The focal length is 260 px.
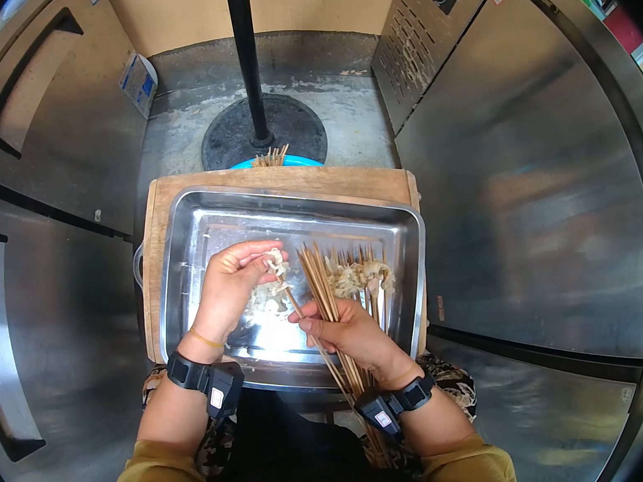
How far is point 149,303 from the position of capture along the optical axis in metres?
0.350

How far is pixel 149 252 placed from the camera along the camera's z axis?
361 millimetres

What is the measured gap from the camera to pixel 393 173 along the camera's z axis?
1.428ft

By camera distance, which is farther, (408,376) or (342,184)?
(342,184)

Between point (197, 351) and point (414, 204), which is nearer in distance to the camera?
point (197, 351)

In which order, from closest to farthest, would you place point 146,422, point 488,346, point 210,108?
point 146,422
point 488,346
point 210,108

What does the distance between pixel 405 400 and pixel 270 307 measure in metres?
0.234

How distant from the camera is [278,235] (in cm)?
38.9

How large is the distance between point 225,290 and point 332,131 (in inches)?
29.66

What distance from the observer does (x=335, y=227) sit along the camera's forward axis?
402 mm

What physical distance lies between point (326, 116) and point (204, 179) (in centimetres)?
61.6

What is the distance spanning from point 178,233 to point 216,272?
13.9 centimetres

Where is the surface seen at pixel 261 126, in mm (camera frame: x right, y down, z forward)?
(-165, -320, 651)

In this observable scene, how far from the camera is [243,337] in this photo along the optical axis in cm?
36.2

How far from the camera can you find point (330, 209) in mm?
402

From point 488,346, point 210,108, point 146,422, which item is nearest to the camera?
point 146,422

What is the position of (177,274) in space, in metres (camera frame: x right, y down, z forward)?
(-0.216, 0.050, 0.340)

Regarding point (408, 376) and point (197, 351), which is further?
point (408, 376)

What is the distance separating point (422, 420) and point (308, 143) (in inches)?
30.03

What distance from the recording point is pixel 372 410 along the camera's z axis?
0.251 metres

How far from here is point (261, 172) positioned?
0.409m

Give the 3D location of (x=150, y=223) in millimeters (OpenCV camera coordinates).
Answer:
(-295, -32, 370)

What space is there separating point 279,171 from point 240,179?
6.7cm
